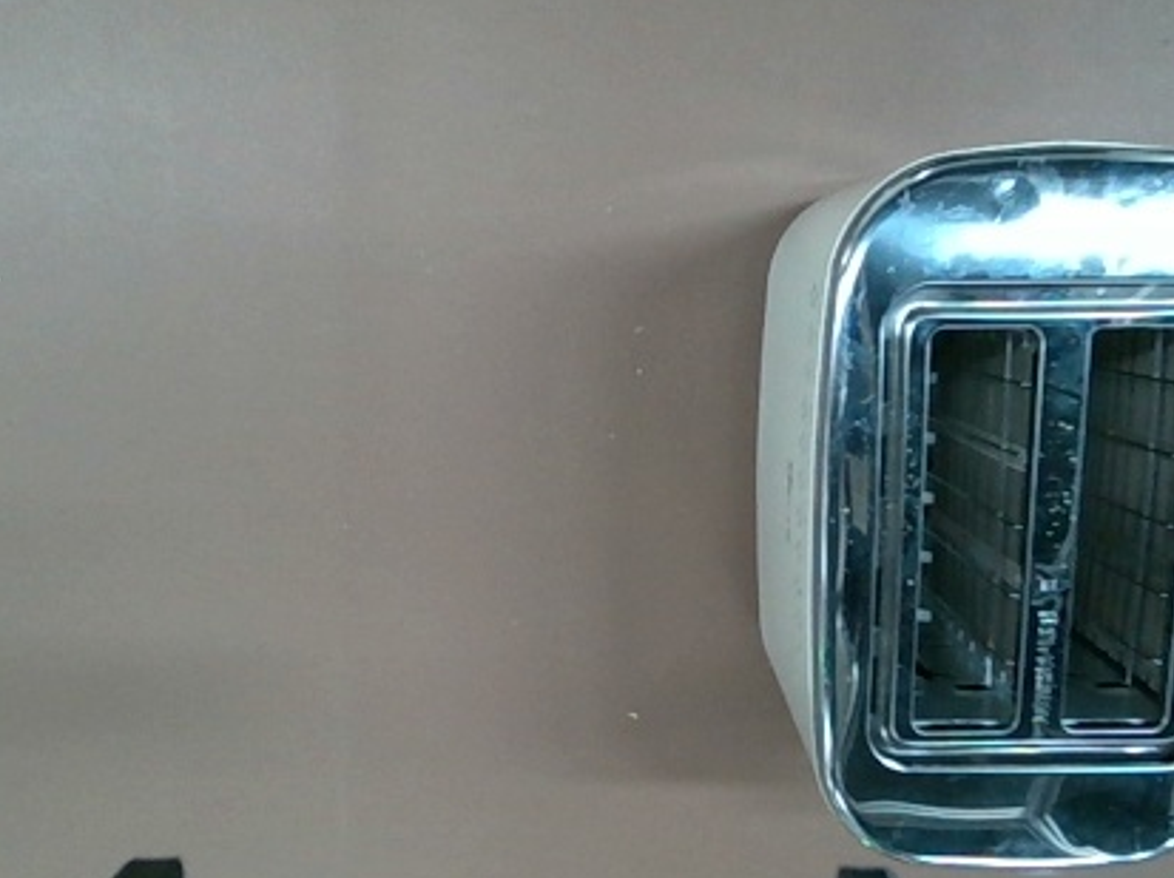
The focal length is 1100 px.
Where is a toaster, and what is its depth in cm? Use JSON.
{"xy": [1030, 342], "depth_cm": 36.4}
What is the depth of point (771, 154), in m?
0.518
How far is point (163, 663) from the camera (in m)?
0.567
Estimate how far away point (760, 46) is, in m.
0.509
